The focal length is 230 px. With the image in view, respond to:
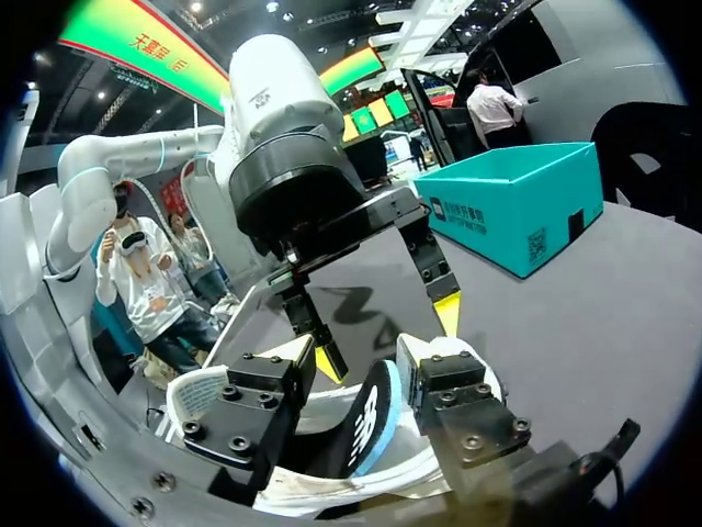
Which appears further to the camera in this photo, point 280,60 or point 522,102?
point 522,102

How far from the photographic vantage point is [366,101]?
610.0 cm

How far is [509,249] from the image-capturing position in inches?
11.11

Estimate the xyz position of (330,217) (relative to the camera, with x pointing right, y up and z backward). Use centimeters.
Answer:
(-1.7, 2.4, -15.7)

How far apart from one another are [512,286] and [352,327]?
0.827 feet

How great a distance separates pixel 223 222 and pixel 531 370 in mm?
5112

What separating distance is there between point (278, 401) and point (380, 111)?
24.737ft

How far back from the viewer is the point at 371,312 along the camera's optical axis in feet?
1.240

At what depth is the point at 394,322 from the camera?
1.078 ft

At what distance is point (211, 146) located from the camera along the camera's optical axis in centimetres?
47.0

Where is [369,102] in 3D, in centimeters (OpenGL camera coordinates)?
(39.7, 462.1, -610.8)

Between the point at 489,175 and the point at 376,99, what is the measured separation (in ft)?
23.241

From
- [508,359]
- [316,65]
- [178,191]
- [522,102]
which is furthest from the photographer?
[316,65]

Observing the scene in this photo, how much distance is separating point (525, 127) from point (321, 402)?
2.472 metres

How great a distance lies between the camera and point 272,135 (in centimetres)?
15.7

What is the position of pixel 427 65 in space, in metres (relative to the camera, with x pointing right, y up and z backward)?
(2.364, 6.236, -5.622)

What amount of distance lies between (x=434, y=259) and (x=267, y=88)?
0.635ft

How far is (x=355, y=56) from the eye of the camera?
5.255m

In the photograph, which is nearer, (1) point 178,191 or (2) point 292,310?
(2) point 292,310

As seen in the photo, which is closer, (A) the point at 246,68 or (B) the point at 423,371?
(B) the point at 423,371

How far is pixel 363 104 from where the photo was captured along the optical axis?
613.7cm

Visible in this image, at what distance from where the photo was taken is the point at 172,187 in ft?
15.026

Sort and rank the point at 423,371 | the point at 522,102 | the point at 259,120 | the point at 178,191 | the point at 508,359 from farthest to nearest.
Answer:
1. the point at 178,191
2. the point at 522,102
3. the point at 508,359
4. the point at 259,120
5. the point at 423,371
